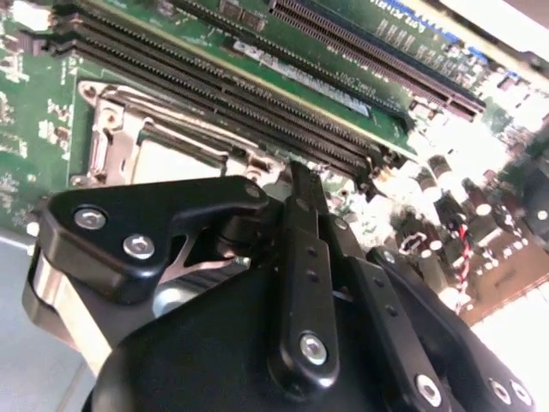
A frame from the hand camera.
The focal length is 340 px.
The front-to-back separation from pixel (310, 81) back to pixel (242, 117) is 2.4 cm.
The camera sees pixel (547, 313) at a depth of 18.2 cm.
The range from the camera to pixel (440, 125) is 14.3 cm.
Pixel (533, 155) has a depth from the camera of 14.9 cm.
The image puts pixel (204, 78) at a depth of 13.5 cm.
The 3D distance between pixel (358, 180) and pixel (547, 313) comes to 13.3 cm.
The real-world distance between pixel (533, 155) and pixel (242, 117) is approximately 13.0 cm.
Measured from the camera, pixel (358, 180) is 15.4 cm away.
